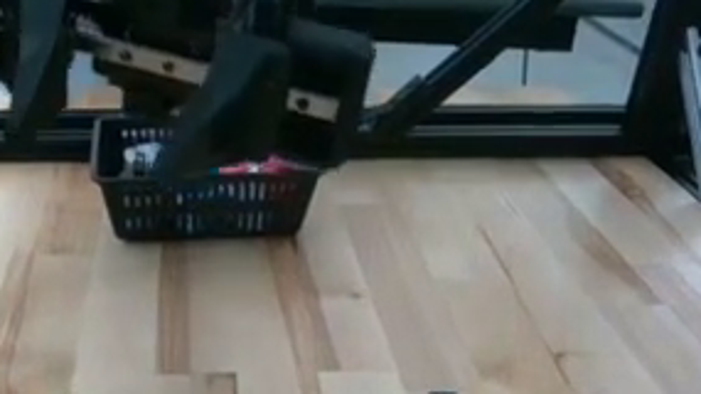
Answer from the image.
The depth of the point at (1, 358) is 40 cm.
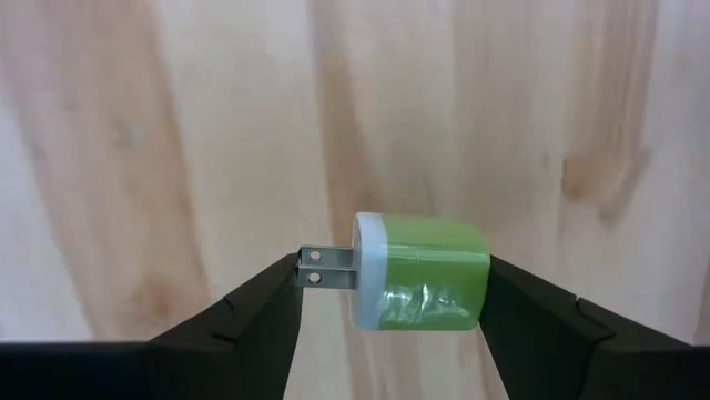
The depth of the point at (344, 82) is 11 cm.
